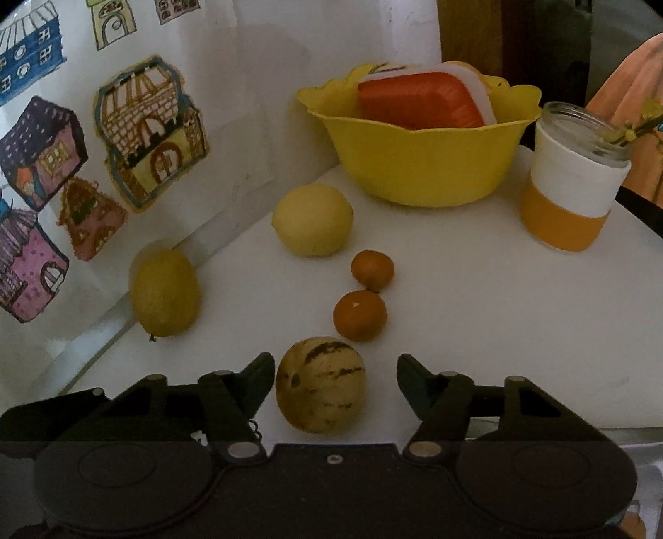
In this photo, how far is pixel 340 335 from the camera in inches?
7.88

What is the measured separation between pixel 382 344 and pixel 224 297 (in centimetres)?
13.0

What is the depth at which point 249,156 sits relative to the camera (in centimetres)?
25.2

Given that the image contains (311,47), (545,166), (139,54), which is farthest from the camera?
(311,47)

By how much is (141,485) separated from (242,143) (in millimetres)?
261

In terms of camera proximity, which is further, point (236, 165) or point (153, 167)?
point (236, 165)

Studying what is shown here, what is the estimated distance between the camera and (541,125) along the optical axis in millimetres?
165

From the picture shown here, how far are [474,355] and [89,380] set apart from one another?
1.006 ft

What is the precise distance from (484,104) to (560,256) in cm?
13.6

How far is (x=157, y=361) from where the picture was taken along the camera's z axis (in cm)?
20.7

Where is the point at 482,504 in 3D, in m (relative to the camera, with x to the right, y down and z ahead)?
(0.024, 0.036, 0.038)

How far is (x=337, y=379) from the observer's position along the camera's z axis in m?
0.14

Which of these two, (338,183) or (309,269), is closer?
(309,269)

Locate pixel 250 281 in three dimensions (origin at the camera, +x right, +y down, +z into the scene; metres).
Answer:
(-0.068, -0.004, 0.244)

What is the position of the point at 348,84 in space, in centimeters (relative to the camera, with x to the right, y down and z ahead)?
(1.4, -21.5, 28.0)

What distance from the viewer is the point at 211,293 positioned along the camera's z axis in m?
0.24

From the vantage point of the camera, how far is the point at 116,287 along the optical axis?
0.20 meters

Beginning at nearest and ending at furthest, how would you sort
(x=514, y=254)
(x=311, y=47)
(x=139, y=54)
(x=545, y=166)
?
1. (x=139, y=54)
2. (x=545, y=166)
3. (x=514, y=254)
4. (x=311, y=47)

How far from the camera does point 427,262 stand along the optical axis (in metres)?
0.23

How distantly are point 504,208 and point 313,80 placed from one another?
224 millimetres

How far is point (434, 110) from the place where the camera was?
7.52 inches

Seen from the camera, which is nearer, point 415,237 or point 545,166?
point 545,166

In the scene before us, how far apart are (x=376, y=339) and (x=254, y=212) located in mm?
174
